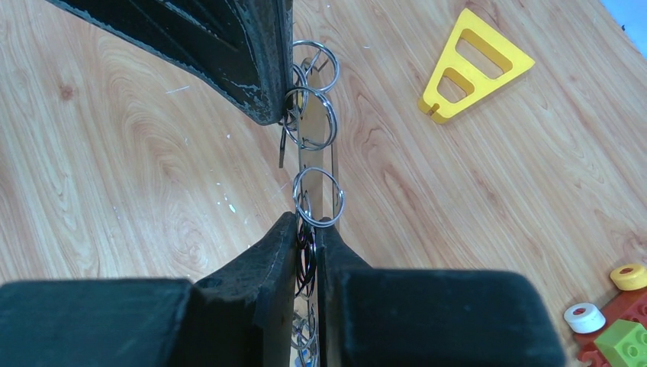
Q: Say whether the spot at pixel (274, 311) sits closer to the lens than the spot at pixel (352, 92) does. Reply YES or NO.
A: YES.
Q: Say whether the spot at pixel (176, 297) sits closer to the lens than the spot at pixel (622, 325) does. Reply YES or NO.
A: YES.
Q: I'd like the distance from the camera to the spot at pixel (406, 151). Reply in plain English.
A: The depth at the spot at pixel (406, 151) is 32.8 cm.
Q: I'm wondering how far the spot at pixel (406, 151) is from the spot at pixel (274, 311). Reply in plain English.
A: Measured in 3D, the distance from the spot at pixel (274, 311) to the spot at pixel (406, 151) is 27.6 cm.
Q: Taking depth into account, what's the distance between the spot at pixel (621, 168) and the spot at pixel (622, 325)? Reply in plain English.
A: Going straight from the spot at pixel (621, 168) to the spot at pixel (622, 325) covers 16.8 cm.
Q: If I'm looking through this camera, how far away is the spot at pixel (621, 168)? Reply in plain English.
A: The photo places the spot at pixel (621, 168) at a depth of 34.4 cm.
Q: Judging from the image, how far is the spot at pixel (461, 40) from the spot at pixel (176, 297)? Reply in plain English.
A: The actual distance between the spot at pixel (461, 40) and the spot at pixel (176, 297) is close to 40.8 cm.
